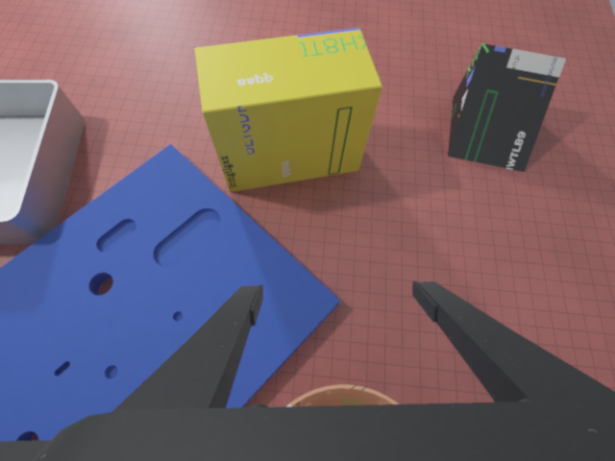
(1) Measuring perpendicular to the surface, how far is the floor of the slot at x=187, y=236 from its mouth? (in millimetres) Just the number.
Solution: 4
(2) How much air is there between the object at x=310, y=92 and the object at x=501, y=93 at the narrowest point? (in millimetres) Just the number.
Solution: 84
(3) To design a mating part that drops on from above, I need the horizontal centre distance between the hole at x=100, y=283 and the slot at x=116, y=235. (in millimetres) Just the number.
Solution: 38
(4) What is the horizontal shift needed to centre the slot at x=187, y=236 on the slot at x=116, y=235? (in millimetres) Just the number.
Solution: 54
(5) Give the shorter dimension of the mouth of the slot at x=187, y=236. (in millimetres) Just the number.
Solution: 23
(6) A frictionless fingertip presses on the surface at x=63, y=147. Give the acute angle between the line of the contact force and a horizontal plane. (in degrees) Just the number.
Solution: 0
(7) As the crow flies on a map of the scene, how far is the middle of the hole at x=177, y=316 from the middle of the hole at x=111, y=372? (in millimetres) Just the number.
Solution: 52
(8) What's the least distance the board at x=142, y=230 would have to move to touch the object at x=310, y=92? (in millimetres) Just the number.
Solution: 7
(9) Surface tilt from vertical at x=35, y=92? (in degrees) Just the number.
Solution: 0
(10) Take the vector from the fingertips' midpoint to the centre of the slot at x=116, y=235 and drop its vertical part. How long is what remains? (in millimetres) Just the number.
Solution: 169
